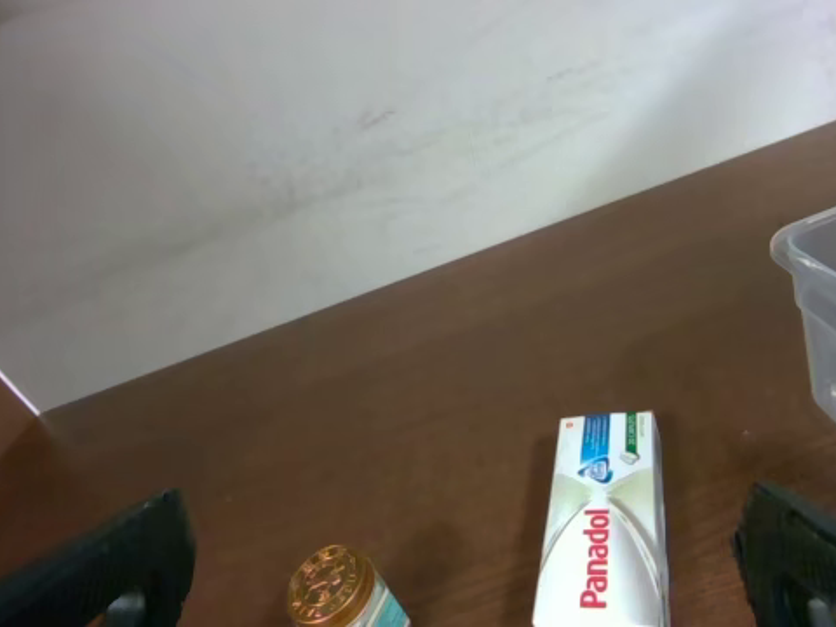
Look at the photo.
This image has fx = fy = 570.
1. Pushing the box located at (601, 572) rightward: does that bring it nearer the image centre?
no
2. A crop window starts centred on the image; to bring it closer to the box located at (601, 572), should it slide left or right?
right
